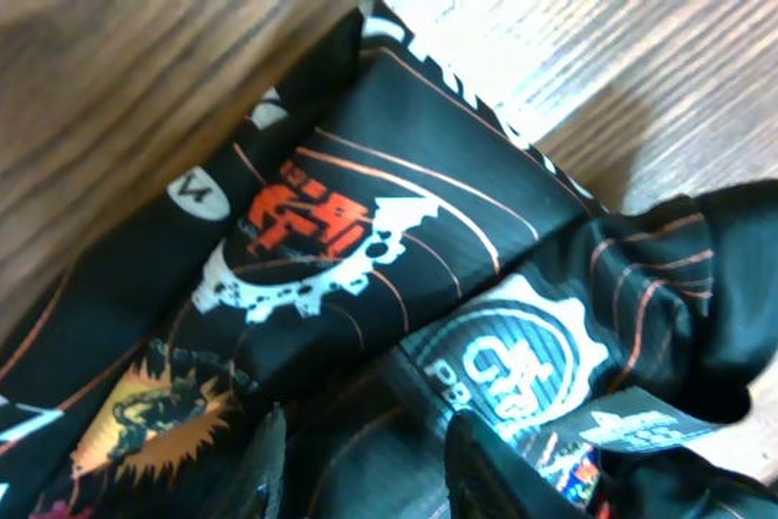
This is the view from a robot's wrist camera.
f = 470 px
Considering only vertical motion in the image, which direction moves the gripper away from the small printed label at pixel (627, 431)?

Up.

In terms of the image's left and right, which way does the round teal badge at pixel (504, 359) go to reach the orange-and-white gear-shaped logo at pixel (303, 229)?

Left.

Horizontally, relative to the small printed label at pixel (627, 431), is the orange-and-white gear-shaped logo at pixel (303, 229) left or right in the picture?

Left.

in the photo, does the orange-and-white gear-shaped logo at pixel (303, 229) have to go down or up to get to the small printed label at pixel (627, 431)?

Down.

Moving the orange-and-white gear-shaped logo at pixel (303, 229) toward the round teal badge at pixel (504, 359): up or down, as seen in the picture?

Down.

